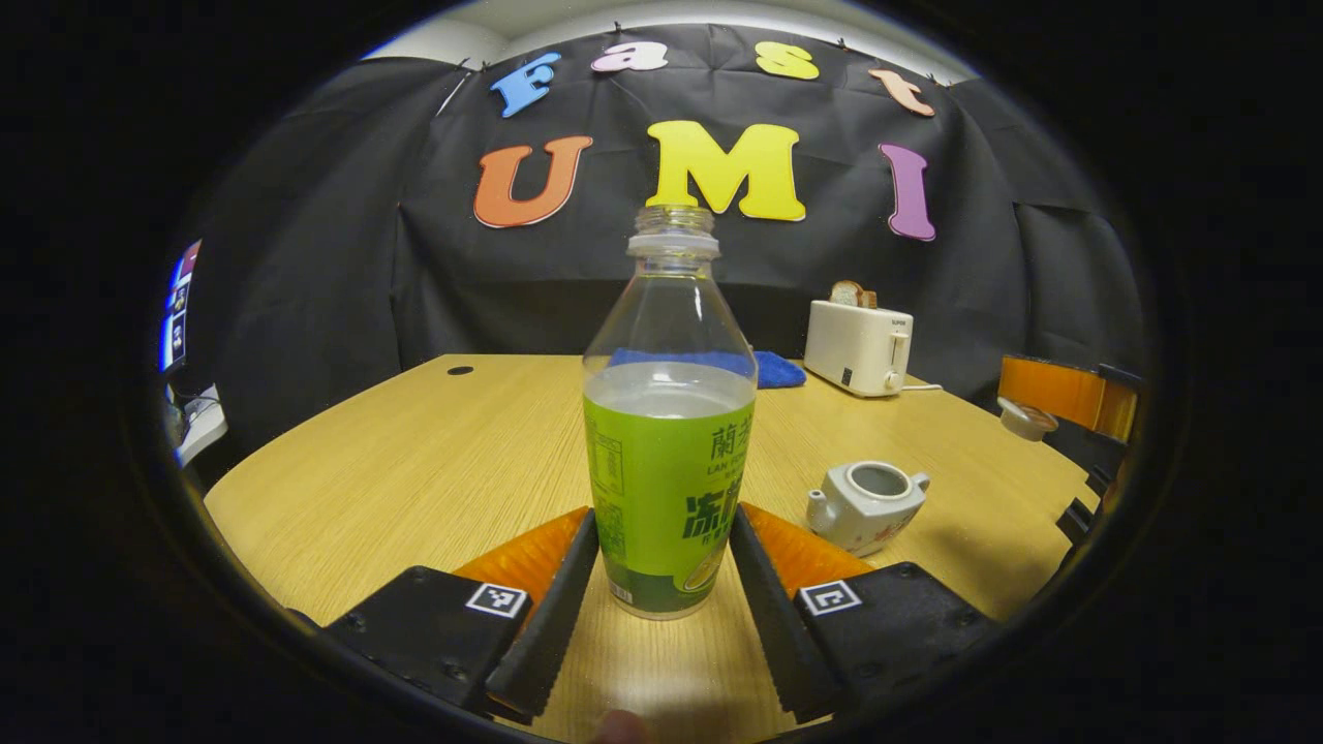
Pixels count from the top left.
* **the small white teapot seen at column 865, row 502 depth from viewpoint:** 5.6 inches
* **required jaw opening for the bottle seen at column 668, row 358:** 2.1 inches
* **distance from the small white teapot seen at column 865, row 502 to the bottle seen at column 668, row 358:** 5.6 inches
